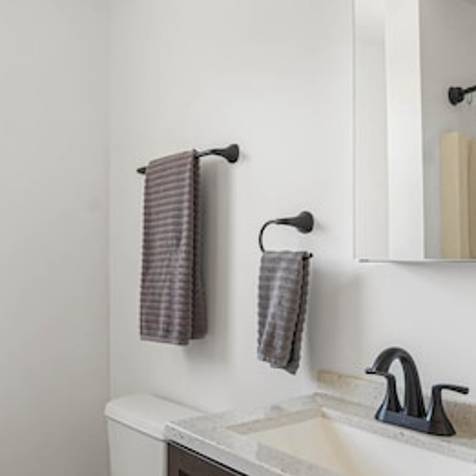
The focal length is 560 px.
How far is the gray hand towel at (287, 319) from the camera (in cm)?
143.0
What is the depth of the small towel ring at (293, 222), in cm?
150.5
